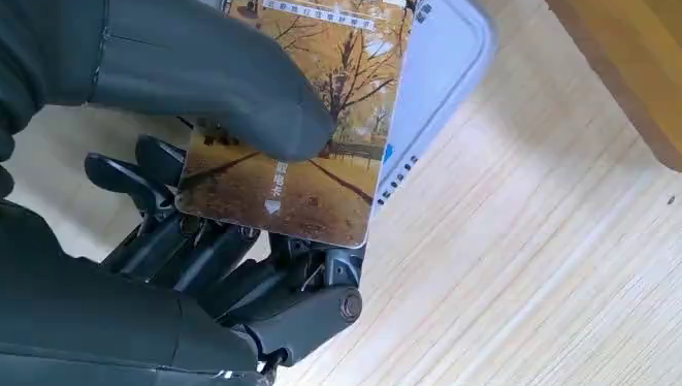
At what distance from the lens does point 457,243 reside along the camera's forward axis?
0.198 metres

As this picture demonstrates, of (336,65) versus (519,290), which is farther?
(519,290)

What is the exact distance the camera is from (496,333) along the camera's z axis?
0.687 feet

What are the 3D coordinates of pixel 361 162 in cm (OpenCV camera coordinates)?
(0.6, -0.8, 12.4)

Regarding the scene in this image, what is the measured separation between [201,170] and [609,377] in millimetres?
224

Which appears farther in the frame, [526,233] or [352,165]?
[526,233]

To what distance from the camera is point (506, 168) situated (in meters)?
0.195

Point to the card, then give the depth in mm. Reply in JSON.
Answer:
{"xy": [356, 87], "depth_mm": 124}

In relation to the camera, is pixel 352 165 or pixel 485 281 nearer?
pixel 352 165

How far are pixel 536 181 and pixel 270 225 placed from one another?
5.13 inches

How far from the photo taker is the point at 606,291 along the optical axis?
215 millimetres

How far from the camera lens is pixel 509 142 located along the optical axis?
0.193 m

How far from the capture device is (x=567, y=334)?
0.216m

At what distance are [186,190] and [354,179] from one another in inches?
1.85

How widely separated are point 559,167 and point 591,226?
3.3 centimetres

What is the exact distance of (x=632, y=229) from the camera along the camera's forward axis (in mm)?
212

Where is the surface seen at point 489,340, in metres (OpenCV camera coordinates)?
(0.069, 0.069, 0.209)

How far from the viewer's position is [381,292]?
196mm

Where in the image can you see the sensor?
[446,56]
